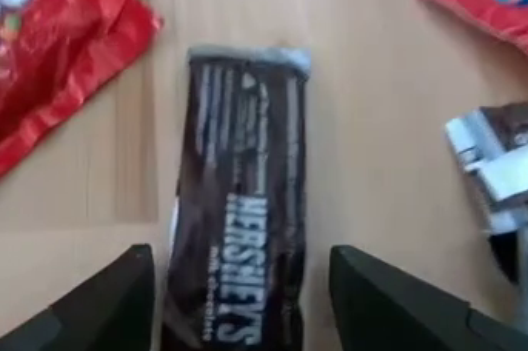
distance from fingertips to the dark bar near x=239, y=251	7 mm
